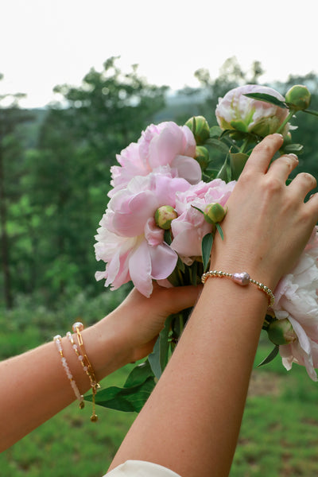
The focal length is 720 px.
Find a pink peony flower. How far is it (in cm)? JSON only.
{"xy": [137, 233], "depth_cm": 55.8}
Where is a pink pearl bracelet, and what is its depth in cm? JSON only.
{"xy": [67, 370], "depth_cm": 62.0}
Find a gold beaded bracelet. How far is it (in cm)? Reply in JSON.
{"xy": [85, 364], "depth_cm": 62.2}
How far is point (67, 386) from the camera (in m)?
0.626
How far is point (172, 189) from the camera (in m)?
0.549
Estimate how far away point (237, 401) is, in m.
0.458
